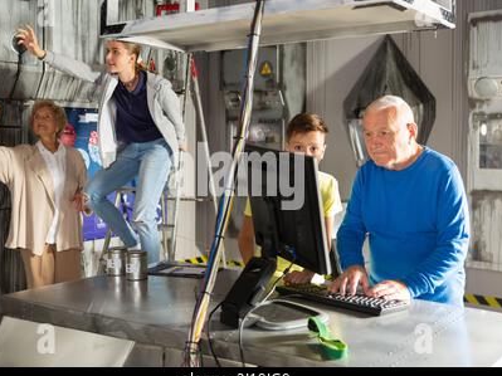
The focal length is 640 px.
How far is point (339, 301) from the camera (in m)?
1.762
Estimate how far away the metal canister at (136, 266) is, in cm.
216.0
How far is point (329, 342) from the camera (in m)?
1.366
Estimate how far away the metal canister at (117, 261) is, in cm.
223.6
